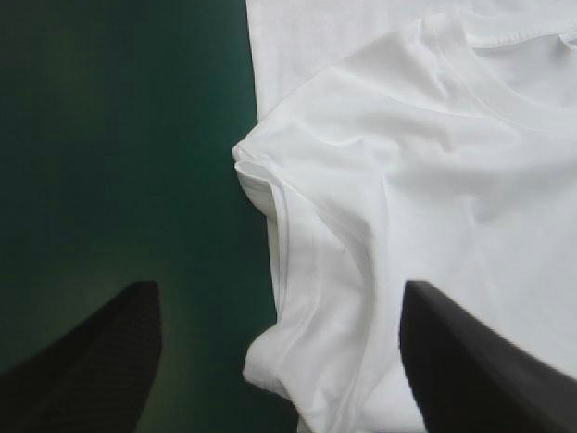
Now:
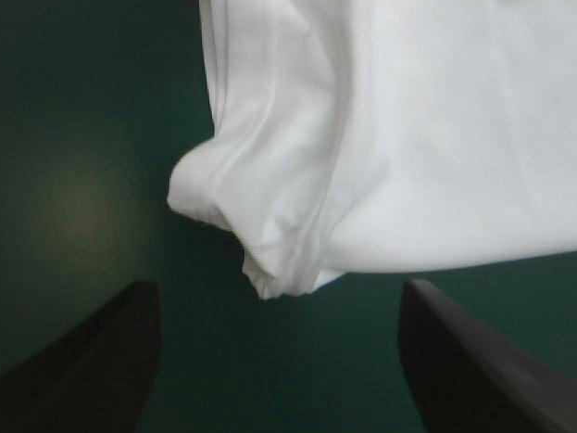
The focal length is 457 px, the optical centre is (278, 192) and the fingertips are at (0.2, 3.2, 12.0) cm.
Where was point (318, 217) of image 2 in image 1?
[353, 391]
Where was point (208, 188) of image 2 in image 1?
[274, 365]
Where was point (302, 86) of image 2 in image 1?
[339, 287]
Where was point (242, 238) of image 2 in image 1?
[298, 406]
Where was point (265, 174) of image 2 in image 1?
[314, 355]
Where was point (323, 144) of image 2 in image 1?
[356, 331]
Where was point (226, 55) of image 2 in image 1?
[286, 265]
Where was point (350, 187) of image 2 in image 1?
[376, 367]
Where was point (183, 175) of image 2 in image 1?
[255, 354]
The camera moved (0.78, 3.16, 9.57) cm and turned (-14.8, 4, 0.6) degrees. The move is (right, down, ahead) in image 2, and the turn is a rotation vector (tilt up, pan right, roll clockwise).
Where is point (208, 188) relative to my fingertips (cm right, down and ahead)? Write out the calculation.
Same point in image 1: (274, 365)
Lens distortion: small
Without the rotation = (274, 365) rotated by (14.8, -4, -0.6) degrees = (244, 240)
Disparity in y = 240 - 188 = 52 px
Pixels from centre = 240 - 192 = 48 px
Depth = (focal length · move down - pixels from centre · move ahead) / disparity = (457 · 3.16 - 48 · 9.57) / 52 = (1444.12 - 459.36) / 52 = 984.76 / 52 = 18.9 cm
Right of the camera = (x - centre x) · depth / focal length = (208 - 278) · 18.9 / 457 = -2.9 cm
Down from the camera = (y - centre y) · depth / focal length = (188 - 192) · 18.9 / 457 = -0.2 cm
From the fingertips = (right, down, depth) - fingertips = (-2.9, -0.2, 18.9) - (0.2, 3.2, 12.0) = (-3.1, -3.4, 6.9) cm
Between the fingers? no
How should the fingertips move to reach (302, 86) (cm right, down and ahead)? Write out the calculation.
Same point in image 1: (339, 287)
Lens distortion: small
Without the rotation = (339, 287) rotated by (14.8, -4, -0.6) degrees = (306, 167)
Disparity in y = 167 - 86 = 81 px
Pixels from centre = 167 - 192 = -25 px
Depth = (focal length · move down - pixels from centre · move ahead) / disparity = (457 · 3.16 - (-25) · 9.57) / 81 = (1444.12 - (-239.25)) / 81 = 1683.37 / 81 = 20.8 cm
Right of the camera = (x - centre x) · depth / focal length = (302 - 278) · 20.8 / 457 = 1.1 cm
Down from the camera = (y - centre y) · depth / focal length = (86 - 192) · 20.8 / 457 = -4.8 cm
From the fingertips = (right, down, depth) - fingertips = (1.1, -4.8, 20.8) - (0.2, 3.2, 12.0) = (0.9, -8.0, 8.8) cm
Between the fingers? no
